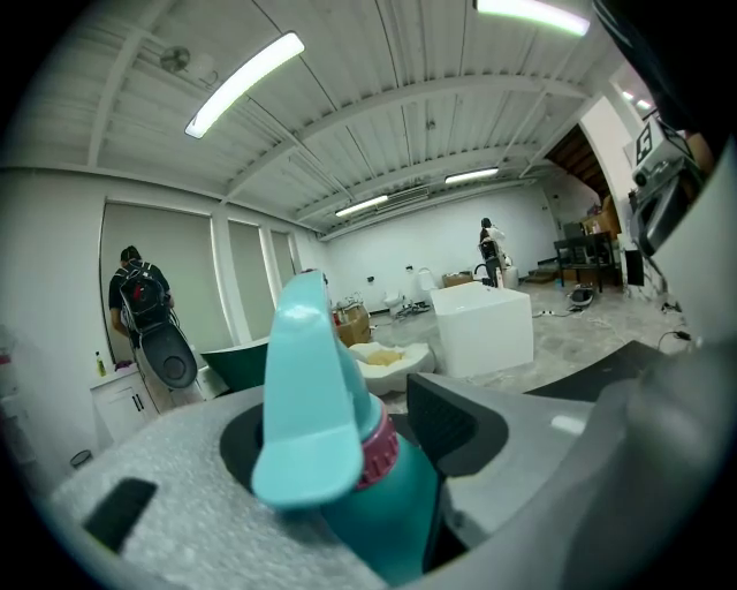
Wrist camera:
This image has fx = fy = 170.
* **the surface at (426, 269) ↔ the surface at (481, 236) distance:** 1.6m
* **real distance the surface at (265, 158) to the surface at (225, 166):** 0.6m
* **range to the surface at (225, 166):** 1.6m
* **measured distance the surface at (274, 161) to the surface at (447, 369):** 3.0m
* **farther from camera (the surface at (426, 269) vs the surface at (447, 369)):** the surface at (426, 269)
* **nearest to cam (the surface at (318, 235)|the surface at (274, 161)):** the surface at (274, 161)
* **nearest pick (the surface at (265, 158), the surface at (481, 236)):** the surface at (265, 158)
